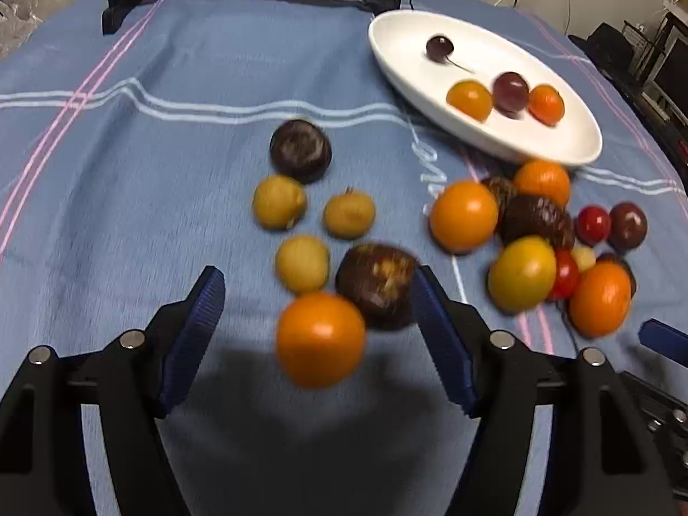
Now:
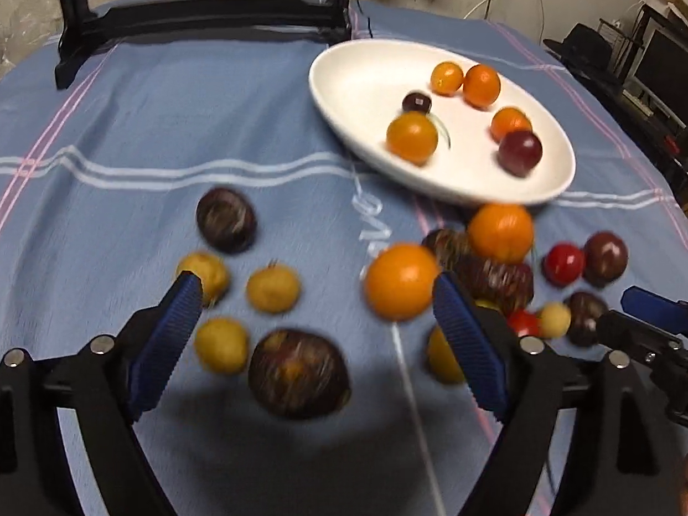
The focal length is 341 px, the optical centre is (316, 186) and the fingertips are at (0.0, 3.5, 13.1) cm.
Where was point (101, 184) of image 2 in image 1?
[164, 116]
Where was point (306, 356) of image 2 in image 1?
[400, 259]
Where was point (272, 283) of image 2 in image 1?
[353, 204]
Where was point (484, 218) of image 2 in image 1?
[529, 170]
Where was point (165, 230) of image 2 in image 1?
[235, 159]
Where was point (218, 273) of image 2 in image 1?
[298, 195]
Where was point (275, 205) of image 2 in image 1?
[342, 144]
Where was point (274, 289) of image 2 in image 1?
[355, 210]
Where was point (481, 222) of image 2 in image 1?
[527, 173]
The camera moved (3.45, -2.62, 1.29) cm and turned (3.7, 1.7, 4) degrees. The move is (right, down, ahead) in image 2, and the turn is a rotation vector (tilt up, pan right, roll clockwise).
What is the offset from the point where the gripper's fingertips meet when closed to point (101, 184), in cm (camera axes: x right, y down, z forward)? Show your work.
In image 1: (164, 116)
Lens distortion: too large to triangulate
Estimated depth ~ 20.3 cm
Right of the camera ~ -14.9 cm
Down from the camera ~ -0.1 cm
Offset = (right, down, depth) - fingertips = (-14.9, -0.1, 20.3) - (0.0, 3.5, 13.1) = (-14.9, -3.6, 7.2) cm
Between the fingers? no
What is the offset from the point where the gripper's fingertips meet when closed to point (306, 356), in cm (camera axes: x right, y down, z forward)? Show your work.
In image 1: (400, 259)
Lens distortion: significant, but it mostly cancels in the depth
With the camera's turn undone = (400, 259) rotated by (-3.7, -1.7, -4) degrees = (396, 276)
Parallax in x = 396 - 306 = 90 px
Pixels from centre = 396 - 316 = 80 px
Depth = (focal length * move right - pixels from centre * move ahead) / parallax = (341 * 3.45 - 80 * 1.29) / 90 = (1176.45 - 103.2) / 90 = 1073.25 / 90 = 11.9 cm
Right of the camera ~ -0.4 cm
Down from the camera ~ 6.5 cm
Offset = (right, down, depth) - fingertips = (-0.4, 6.5, 11.9) - (0.0, 3.5, 13.1) = (-0.4, 3.0, -1.2) cm
Between the fingers? no
